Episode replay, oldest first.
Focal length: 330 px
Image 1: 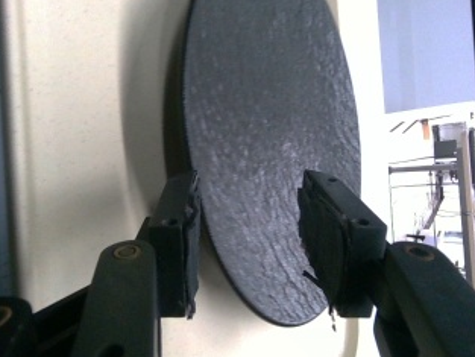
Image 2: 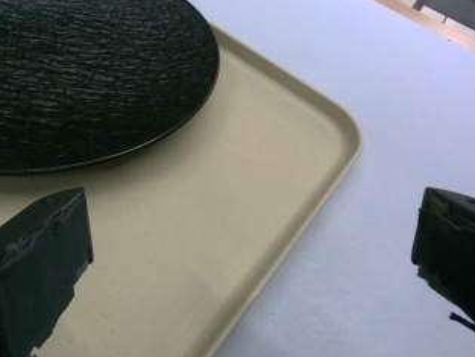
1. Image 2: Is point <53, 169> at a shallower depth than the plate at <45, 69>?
yep
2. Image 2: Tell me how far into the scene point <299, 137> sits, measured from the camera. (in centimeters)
Point <299, 137> sits about 22 cm away.
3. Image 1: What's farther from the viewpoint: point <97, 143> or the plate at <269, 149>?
The farther one is the plate at <269, 149>.
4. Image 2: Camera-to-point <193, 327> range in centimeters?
14 cm from the camera.
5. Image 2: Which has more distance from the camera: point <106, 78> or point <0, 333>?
I think point <106, 78>.
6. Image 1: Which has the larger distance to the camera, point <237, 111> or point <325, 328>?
I think point <325, 328>.
